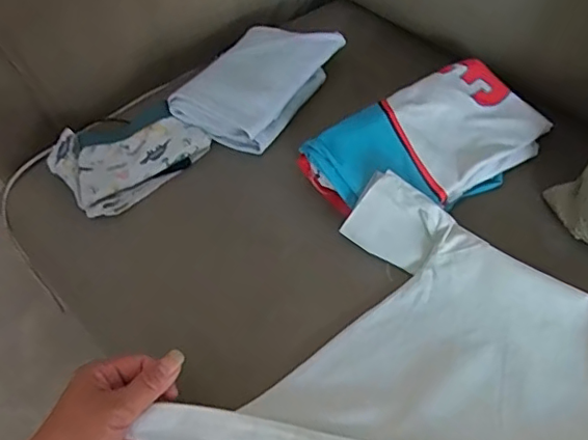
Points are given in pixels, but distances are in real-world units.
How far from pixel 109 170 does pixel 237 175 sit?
13.9cm

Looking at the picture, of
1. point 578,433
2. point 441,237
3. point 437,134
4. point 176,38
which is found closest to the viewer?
point 578,433

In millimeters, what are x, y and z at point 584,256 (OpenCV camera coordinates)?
(288, 37, 577)

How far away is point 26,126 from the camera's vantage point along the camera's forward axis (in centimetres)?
67.6

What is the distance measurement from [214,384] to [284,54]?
1.300 feet

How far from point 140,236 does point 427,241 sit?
30.3cm

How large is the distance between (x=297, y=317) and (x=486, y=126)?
300mm

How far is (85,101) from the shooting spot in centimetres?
70.5

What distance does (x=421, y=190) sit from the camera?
58.3cm

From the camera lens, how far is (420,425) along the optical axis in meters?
0.471

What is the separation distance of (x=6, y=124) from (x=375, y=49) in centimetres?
45.7

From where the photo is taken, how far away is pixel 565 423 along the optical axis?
0.466 m

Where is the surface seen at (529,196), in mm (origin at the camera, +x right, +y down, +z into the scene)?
(251, -25, 621)

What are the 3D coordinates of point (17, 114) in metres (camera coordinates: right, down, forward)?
(-0.314, -0.120, 0.660)

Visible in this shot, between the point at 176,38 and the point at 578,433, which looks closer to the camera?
the point at 578,433

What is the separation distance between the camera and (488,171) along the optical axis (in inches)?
24.48

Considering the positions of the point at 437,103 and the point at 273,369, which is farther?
the point at 437,103

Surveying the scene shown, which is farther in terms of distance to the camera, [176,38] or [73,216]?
[176,38]

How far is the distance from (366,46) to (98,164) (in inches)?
14.52

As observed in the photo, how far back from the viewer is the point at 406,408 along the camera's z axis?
48.2 cm

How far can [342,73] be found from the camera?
0.732 metres

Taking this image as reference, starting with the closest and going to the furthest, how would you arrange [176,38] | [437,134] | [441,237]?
1. [441,237]
2. [437,134]
3. [176,38]

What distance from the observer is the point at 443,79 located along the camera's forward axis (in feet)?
2.190
